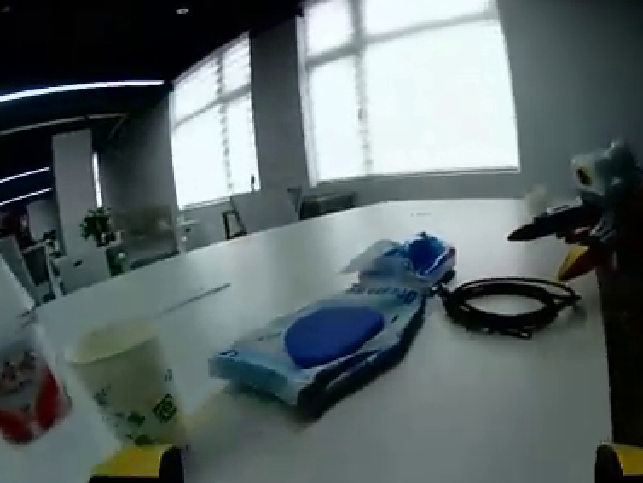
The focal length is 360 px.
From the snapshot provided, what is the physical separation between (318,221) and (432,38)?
184.4 cm

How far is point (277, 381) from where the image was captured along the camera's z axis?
0.240 m

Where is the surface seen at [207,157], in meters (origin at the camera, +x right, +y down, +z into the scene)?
(-1.429, -1.032, 4.230)

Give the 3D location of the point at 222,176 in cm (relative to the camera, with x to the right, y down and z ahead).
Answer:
(-117.0, -76.0, 408.4)

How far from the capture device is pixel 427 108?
2.450m

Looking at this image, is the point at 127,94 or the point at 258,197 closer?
the point at 258,197

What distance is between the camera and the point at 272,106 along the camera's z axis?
10.983 ft

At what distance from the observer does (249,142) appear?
3.705 metres

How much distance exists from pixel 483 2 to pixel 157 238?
2.950 meters

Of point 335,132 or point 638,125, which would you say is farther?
point 335,132

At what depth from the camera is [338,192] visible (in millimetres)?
3042

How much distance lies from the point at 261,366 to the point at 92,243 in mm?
3771

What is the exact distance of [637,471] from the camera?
52mm

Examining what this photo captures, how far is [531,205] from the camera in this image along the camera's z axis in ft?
3.291

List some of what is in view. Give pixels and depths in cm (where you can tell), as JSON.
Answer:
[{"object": "blue pouch", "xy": [408, 260], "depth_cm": 43.6}, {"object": "paper cup", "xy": [132, 379], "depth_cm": 17.6}, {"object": "coiled black cable", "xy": [509, 301]}]

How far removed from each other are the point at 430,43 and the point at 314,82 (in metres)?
1.118

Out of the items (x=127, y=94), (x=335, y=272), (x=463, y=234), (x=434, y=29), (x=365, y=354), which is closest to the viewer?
(x=365, y=354)

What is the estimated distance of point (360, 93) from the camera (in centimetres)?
278.0
